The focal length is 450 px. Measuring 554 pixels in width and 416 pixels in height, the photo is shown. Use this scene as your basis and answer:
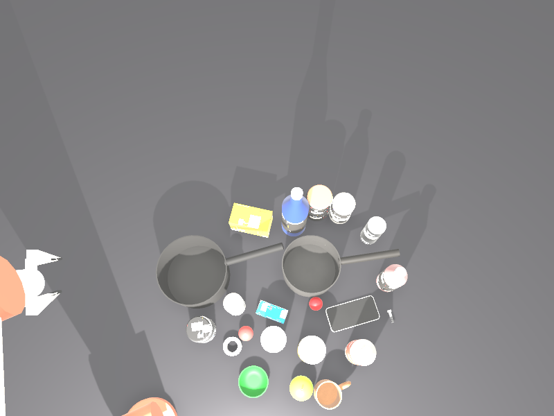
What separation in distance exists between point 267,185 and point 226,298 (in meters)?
0.40

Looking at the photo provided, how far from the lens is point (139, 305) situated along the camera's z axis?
134.2cm

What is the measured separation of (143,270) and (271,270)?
0.39m

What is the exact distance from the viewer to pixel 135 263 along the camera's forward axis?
4.528 ft

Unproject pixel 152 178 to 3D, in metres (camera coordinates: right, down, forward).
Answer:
(-0.410, -0.097, 1.466)

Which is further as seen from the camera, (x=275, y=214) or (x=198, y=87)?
(x=198, y=87)

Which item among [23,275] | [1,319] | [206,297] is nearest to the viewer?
[1,319]

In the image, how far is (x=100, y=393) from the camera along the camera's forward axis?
1.27 metres

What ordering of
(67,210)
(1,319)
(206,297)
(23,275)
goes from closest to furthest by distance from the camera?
(1,319) < (23,275) < (206,297) < (67,210)

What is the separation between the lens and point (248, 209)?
4.420ft

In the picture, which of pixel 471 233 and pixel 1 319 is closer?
pixel 1 319

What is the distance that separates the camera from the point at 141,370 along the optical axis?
128.5 cm

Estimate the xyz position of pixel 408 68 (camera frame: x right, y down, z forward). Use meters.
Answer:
(0.467, -0.496, 1.589)

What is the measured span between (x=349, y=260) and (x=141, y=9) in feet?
3.97

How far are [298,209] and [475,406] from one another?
746 millimetres

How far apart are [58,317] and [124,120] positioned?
669 mm

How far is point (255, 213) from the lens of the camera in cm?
134.4

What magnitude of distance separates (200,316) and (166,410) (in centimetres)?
26.9

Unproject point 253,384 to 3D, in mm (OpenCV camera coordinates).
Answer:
(-66, 500, 1268)

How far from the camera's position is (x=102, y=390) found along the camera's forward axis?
1.27m

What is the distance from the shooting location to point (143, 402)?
1.23 meters

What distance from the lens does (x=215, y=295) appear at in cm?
124.7

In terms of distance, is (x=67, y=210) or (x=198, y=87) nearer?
(x=67, y=210)
